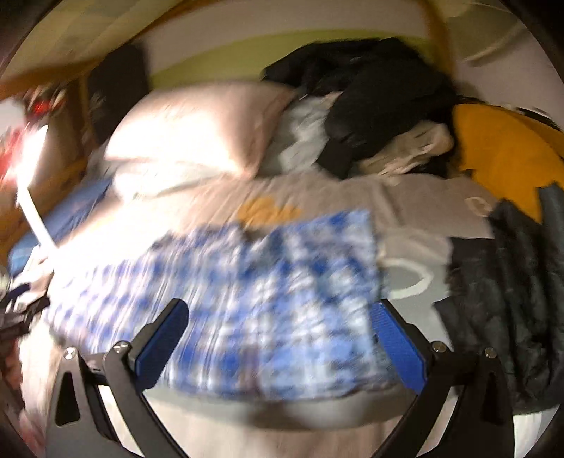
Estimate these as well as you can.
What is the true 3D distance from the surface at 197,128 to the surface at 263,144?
20.5 cm
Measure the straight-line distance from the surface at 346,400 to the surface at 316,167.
53.8 cm
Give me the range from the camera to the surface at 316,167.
55.9 cm
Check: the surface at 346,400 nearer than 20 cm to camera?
Yes
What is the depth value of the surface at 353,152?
46.9 cm
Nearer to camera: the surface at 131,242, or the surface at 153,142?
The surface at 131,242
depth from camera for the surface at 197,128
54.8 cm
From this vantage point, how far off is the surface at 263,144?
58.1 cm
